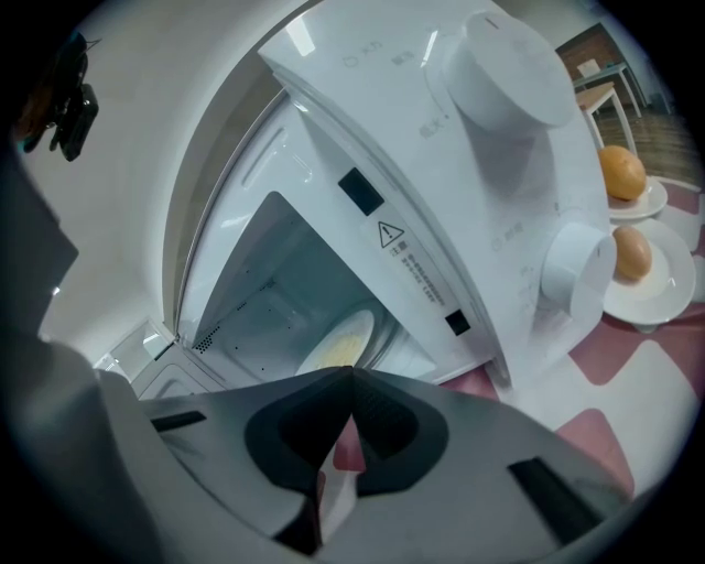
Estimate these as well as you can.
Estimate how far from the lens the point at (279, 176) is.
0.074 meters
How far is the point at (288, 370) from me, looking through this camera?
0.303 meters
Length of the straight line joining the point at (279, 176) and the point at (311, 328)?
0.388 meters
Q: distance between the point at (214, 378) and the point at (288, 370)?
0.143 meters
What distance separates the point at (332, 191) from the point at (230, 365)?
0.303 meters
